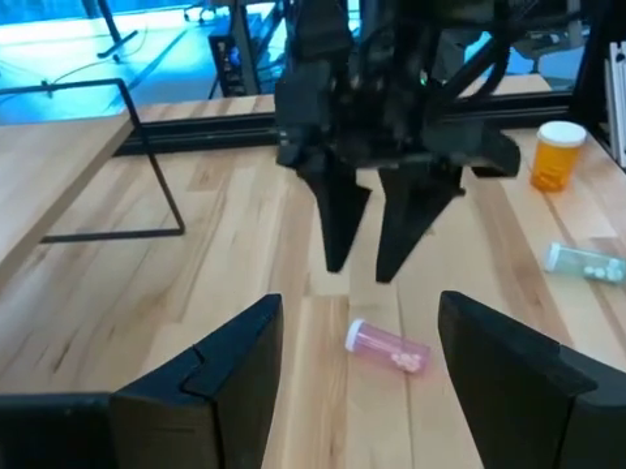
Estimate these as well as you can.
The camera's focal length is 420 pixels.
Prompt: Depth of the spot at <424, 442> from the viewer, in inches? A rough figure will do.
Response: about 11 in

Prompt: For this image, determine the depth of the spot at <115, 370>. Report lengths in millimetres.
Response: about 361 mm

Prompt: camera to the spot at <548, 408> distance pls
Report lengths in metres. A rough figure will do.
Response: about 0.06 m

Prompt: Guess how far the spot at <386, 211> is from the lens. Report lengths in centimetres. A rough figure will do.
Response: about 27 cm

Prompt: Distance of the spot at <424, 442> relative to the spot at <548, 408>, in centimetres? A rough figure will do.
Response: about 26 cm

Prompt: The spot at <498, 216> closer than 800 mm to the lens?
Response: yes

